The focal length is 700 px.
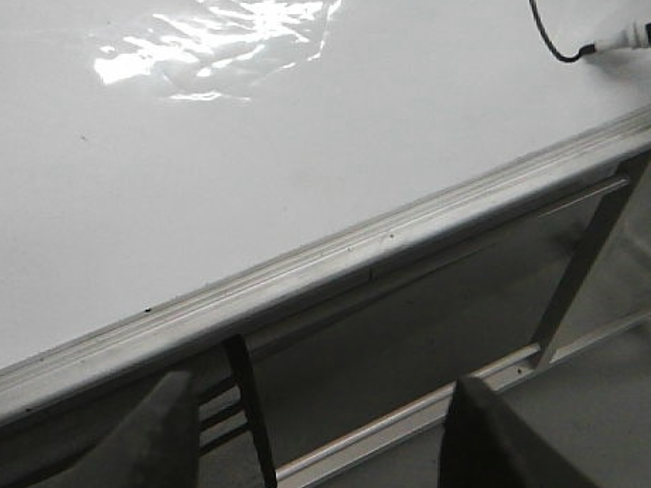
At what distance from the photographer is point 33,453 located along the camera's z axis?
0.38m

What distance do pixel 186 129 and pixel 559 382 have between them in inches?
41.30

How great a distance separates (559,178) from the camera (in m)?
0.34

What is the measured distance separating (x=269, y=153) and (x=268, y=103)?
2.0 centimetres

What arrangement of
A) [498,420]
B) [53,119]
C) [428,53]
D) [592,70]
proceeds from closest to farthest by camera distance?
[498,420] < [53,119] < [428,53] < [592,70]

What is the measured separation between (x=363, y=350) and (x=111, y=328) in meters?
0.96

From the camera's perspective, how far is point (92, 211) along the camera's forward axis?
27.0 centimetres

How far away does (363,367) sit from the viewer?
3.953 ft

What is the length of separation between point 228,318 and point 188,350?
0.04 m

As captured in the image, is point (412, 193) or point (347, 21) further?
point (412, 193)

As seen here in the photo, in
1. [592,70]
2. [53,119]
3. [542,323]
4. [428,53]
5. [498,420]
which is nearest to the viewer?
[498,420]

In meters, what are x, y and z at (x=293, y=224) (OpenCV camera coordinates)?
(-0.014, -0.009, 0.302)

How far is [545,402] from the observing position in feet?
3.81

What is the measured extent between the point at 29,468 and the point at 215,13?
271 millimetres

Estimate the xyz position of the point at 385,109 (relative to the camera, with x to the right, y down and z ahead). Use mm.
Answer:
(26, -59, 303)

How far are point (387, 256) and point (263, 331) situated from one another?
0.13 m

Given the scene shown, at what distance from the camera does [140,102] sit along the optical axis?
266 millimetres

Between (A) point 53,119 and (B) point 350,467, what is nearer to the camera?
(A) point 53,119

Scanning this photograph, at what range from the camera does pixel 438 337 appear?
123.4 centimetres

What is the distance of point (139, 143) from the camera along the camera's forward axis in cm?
26.9

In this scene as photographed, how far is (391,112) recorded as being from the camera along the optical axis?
304 mm

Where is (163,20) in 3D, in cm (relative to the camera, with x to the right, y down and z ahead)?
(-6.1, -8.4, 26.1)
